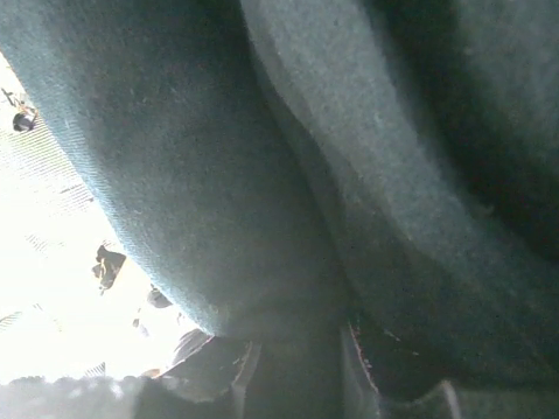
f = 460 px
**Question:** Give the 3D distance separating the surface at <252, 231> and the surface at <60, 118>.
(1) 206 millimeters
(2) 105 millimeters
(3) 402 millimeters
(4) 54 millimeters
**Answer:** (4) 54 millimeters

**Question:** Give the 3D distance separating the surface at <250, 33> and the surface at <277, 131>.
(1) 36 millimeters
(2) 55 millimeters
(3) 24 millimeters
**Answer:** (3) 24 millimeters

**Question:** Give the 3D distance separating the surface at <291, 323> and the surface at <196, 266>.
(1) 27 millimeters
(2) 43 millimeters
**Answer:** (1) 27 millimeters

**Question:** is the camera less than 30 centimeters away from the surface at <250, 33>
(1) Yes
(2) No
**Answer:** (1) Yes

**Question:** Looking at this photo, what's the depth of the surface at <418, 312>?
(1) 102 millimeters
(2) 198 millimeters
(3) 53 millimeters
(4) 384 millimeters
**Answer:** (1) 102 millimeters

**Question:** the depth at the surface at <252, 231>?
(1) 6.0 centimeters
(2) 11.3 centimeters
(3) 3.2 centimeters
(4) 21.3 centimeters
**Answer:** (2) 11.3 centimeters

